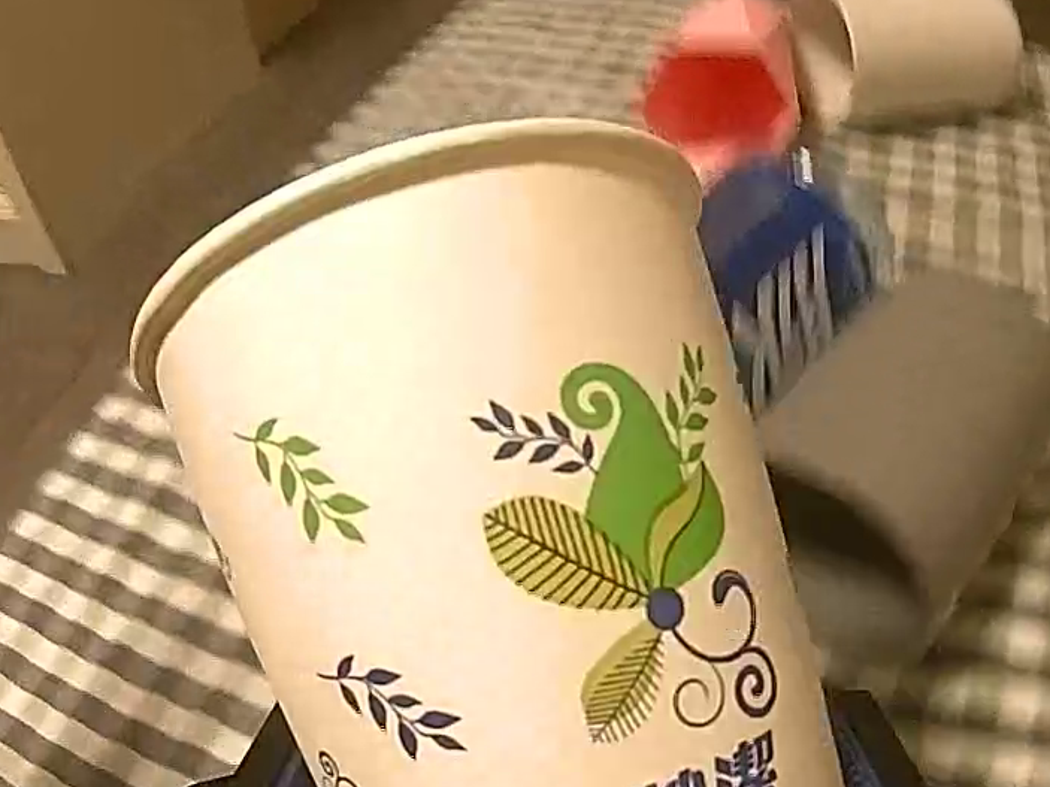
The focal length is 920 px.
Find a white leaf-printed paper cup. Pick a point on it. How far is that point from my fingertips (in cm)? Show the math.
Where the fingertips would meet: at (590, 715), depth: about 12.9 cm
White leaf-printed paper cup: at (453, 405), depth: about 8.2 cm
Ahead = object depth - fingertip depth = 8.2 - 12.9 = -4.7 cm
Right of the fingertips: about -1.3 cm
Down from the fingertips: about -4.1 cm
Total distance = sqrt(ahead^2 + right^2 + down^2) = sqrt((-4.7)^2 + (-1.3)^2 + (-4.1)^2) = 6.4 cm
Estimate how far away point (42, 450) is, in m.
1.012
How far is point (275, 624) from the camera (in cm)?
9.0
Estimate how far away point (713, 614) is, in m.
0.087
